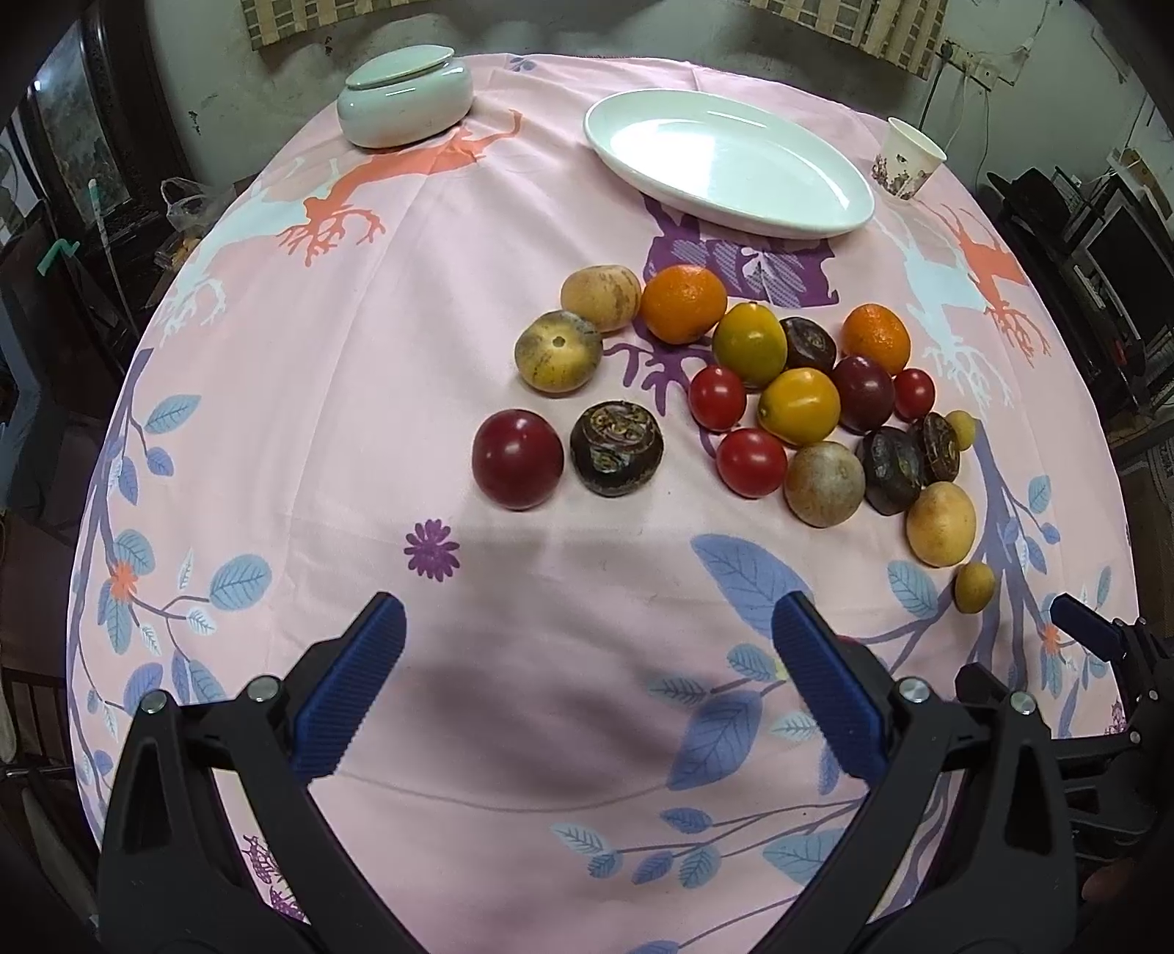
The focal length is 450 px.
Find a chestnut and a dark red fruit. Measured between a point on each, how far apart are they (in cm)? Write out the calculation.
Chestnut: pixel (616, 448), depth: about 18.8 cm
Dark red fruit: pixel (517, 458), depth: about 17.1 cm
Difference across the image: about 3.9 cm
Depth difference = 18.8 - 17.1 = 1.7 cm
Total distance = sqrt(difference across the image^2 + depth difference^2) = sqrt(3.9^2 + 1.7^2) = 4.3 cm
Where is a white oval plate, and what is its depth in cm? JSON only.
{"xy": [726, 161], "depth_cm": 31.9}
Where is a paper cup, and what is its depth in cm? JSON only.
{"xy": [906, 158], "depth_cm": 27.8}
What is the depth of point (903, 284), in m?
0.28
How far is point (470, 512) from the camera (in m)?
0.19
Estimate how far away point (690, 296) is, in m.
0.20
